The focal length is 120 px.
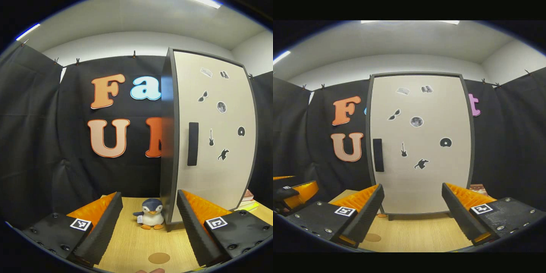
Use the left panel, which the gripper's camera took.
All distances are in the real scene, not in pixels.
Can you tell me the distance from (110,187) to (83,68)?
3.985 ft

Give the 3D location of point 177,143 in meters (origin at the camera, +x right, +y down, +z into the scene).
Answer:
(0.127, 0.025, 0.360)

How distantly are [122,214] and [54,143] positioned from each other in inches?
29.72

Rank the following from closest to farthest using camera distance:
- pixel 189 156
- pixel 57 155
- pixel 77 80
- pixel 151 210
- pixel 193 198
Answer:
pixel 193 198
pixel 189 156
pixel 151 210
pixel 57 155
pixel 77 80

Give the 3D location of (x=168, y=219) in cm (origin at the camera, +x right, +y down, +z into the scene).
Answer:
(12.4, 40.0, 38.8)

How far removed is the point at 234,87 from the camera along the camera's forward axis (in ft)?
1.054

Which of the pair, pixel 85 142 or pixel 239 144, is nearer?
pixel 239 144

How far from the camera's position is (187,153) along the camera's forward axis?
0.352m

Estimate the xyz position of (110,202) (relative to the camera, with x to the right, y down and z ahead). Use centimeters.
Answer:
(-3.2, 8.5, 11.8)

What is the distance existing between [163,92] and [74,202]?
3.726 ft

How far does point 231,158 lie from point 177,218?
14.08 inches

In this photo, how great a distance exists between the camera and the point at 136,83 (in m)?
0.869

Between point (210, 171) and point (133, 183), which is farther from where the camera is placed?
point (133, 183)

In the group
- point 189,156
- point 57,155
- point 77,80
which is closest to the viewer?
point 189,156

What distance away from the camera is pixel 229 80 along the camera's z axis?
0.322m

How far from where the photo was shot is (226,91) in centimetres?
32.7

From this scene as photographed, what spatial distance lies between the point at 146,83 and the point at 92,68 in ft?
1.764

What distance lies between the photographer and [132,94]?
0.863 m

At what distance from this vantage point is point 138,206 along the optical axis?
2.349 feet

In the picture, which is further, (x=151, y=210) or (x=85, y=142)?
(x=85, y=142)

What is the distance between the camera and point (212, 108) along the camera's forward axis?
337 mm

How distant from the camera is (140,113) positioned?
84.2cm

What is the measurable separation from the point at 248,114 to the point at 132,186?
0.893m
